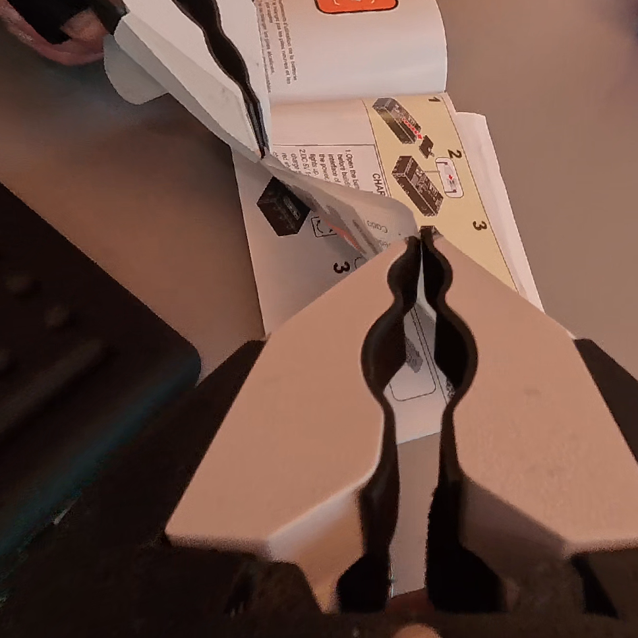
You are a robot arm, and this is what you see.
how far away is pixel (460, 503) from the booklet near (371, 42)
27.1 centimetres
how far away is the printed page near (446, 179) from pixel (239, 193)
10.4 centimetres
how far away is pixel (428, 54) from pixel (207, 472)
27.5 centimetres
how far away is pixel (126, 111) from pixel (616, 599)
30.3 centimetres
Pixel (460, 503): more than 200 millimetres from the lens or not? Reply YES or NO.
NO
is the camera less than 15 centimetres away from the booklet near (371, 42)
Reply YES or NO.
NO
